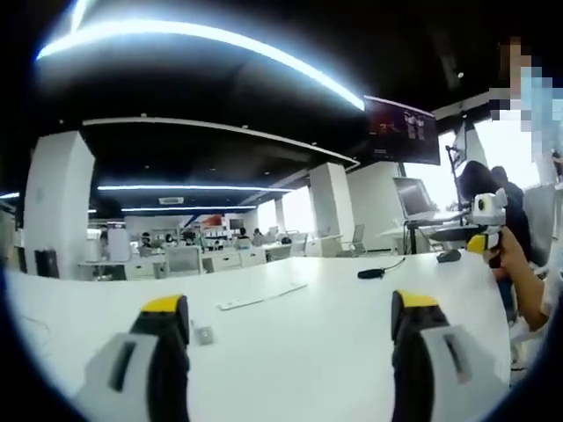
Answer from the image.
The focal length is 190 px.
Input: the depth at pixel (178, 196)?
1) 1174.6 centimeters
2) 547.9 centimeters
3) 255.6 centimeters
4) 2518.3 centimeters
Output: 2) 547.9 centimeters
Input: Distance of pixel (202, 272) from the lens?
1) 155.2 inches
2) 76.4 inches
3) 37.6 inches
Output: 2) 76.4 inches
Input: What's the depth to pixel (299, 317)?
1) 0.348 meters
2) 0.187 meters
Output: 1) 0.348 meters
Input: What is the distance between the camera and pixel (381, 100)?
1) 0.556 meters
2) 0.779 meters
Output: 2) 0.779 meters
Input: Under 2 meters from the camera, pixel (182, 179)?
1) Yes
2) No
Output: 2) No
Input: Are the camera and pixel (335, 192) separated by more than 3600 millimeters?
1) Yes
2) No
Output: 1) Yes
